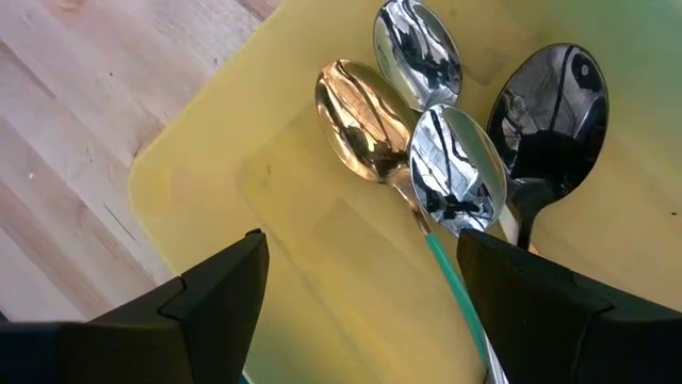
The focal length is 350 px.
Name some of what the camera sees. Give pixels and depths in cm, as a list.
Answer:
- yellow tray (213, 160): 21.2 cm

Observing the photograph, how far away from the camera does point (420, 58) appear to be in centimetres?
14.7

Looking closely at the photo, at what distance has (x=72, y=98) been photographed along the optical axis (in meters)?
0.240

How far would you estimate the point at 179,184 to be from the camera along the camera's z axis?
0.725ft

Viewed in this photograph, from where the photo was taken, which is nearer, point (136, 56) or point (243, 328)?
point (243, 328)

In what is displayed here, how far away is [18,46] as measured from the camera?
0.250 meters

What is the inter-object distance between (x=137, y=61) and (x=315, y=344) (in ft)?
0.684

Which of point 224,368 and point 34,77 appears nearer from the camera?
point 224,368

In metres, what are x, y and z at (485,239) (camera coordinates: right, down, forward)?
(0.040, 0.014, 0.096)

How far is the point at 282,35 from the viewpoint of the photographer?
19.0 centimetres

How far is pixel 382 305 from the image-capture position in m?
0.189

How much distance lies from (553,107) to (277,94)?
13.4 centimetres

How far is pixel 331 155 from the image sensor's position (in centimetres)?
18.9

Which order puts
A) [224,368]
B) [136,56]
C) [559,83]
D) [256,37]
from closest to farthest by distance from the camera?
[224,368], [559,83], [256,37], [136,56]

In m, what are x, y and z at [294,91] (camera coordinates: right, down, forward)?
(-0.025, -0.054, 0.191)

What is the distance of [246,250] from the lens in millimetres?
89

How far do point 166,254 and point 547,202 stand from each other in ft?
0.735

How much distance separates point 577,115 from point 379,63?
8.3 cm
